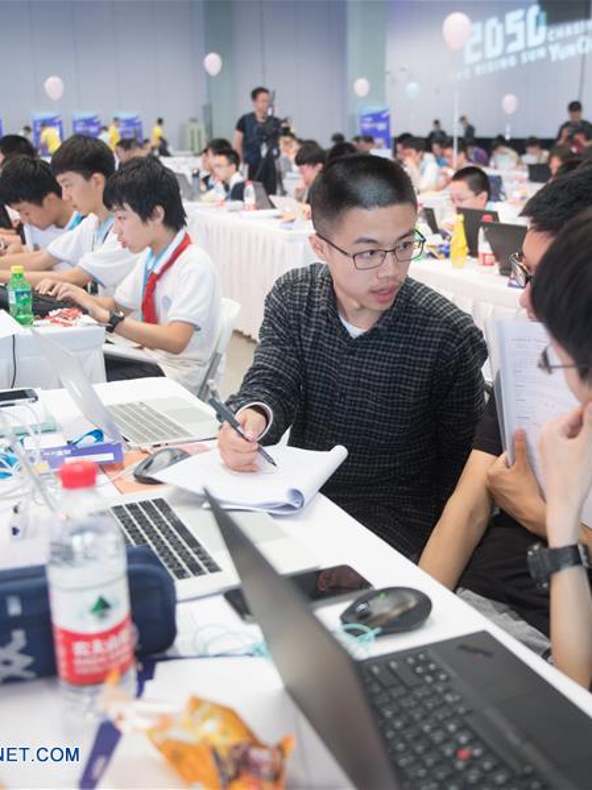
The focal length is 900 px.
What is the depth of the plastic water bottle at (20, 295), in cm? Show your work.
Edges: (17, 265), (23, 325)
Physical span ≈ 19.5 cm
Span in pixels = sqrt((23 - 17)^2 + (325 - 265)^2) = 60 px
Distance = focal length * physical span / span in pixels = 900 * 19.5 / 60 = 292.5 cm
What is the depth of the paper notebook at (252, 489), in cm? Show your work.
Edges: (152, 475), (333, 475)
Physical span ≈ 31.8 cm
Span in pixels = 333 - 152 = 181 px
Distance = focal length * physical span / span in pixels = 900 * 31.8 / 181 = 158.1 cm
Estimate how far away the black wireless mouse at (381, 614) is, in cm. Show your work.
Edges: (340, 616), (432, 606)
Physical span ≈ 11.9 cm
Span in pixels = sqrt((432 - 340)^2 + (616 - 606)^2) = 93 px
Distance = focal length * physical span / span in pixels = 900 * 11.9 / 93 = 115.2 cm
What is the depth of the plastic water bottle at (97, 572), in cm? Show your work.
Edges: (70, 461), (95, 709)
Physical span ≈ 26.3 cm
Span in pixels = sqrt((95 - 70)^2 + (709 - 461)^2) = 249 px
Distance = focal length * physical span / span in pixels = 900 * 26.3 / 249 = 95.1 cm
